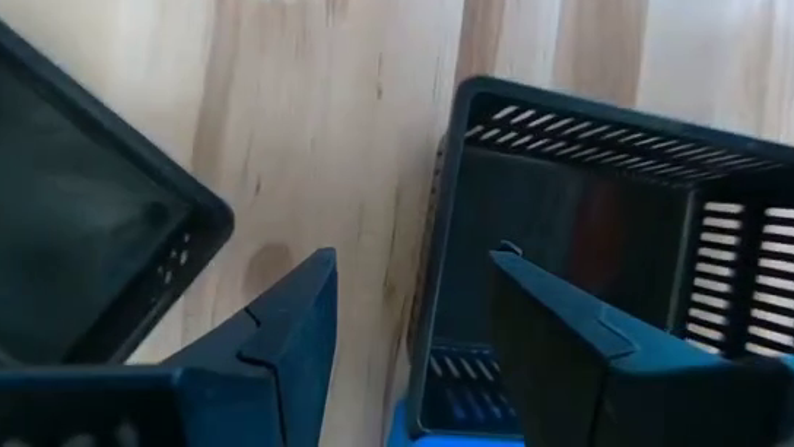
the black basket seen at x=667, y=211 along-axis offset from the gripper tips: 9.9cm
the black basket seen at x=667, y=211 horizontal offset from tool tip: 12.5cm right
